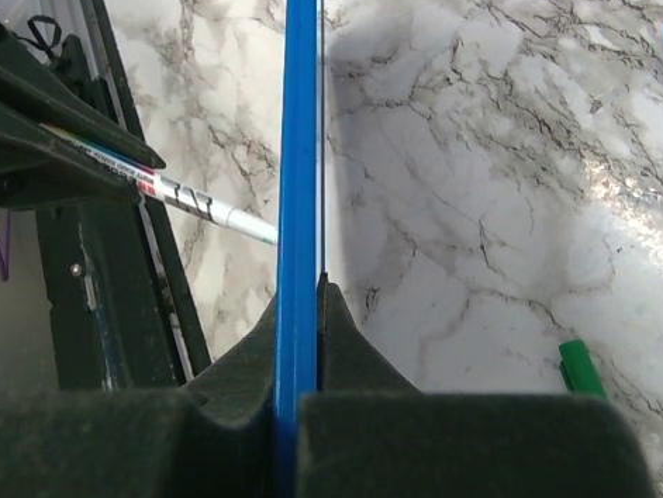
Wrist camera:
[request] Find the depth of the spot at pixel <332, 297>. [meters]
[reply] Close to 0.132m.
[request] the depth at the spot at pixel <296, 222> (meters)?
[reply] That's 0.091m.
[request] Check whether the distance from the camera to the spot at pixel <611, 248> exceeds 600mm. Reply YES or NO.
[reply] NO
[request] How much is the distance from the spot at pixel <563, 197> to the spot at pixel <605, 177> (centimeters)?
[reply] My estimate is 2.1cm.
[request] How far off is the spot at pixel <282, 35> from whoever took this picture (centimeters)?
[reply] Depth: 40.8cm.
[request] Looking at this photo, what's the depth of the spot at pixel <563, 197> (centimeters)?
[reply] It's roughly 26.4cm from the lens.
